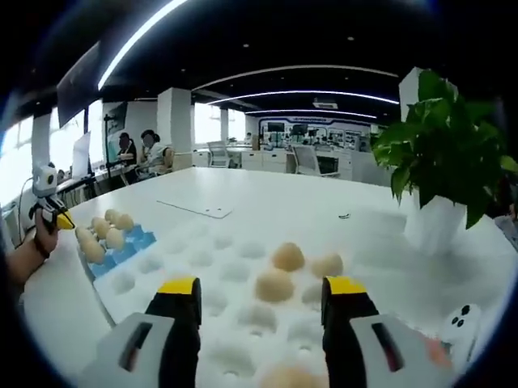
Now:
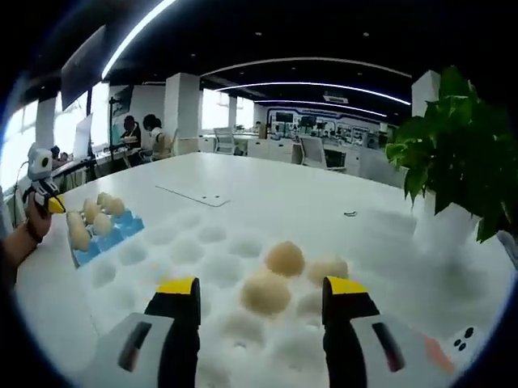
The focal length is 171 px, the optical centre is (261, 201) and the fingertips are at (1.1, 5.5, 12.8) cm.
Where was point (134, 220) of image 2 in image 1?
[145, 233]
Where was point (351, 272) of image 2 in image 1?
[349, 266]
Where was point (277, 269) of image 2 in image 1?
[282, 266]
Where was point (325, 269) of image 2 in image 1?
[324, 263]
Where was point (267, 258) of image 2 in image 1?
[272, 258]
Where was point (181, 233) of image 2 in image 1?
[191, 242]
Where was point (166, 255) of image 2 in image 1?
[180, 262]
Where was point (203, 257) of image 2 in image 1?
[214, 262]
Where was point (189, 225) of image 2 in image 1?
[197, 236]
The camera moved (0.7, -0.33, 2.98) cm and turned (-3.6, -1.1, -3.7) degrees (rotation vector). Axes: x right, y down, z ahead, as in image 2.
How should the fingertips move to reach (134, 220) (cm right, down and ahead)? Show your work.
In image 1: (145, 233)
Lens distortion: too large to triangulate
Depth by eye ≈ 23.8 cm
Right of the camera ≈ -22.2 cm
Down from the camera ≈ 3.4 cm
From the fingertips = (right, down, depth) - fingertips = (-22.2, 3.4, 23.8) - (1.1, 5.5, 12.8) = (-23.3, -2.1, 11.0) cm
Would the fingertips close on that exact spot? no
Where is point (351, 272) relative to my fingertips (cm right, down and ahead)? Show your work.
In image 1: (349, 266)
Lens distortion: large, but it mostly cancels out here
Without the rotation = (349, 266) rotated by (3.6, 1.1, 3.7) degrees = (347, 260)
Disparity in y = 260 - 272 = -12 px
Pixels from centre = 260 - 201 = 59 px
Depth = (focal length · move down - pixels from centre · move ahead) / disparity = (171 · (-0.33) - 59 · 2.98) / (-12) = (-56.43 - 175.82) / (-12) = -232.25 / (-12) = 19.4 cm
Right of the camera ≈ 12.2 cm
Down from the camera ≈ 9.8 cm
From the fingertips = (right, down, depth) - fingertips = (12.2, 9.8, 19.4) - (1.1, 5.5, 12.8) = (11.1, 4.3, 6.6) cm
Would the fingertips close on that exact spot? no
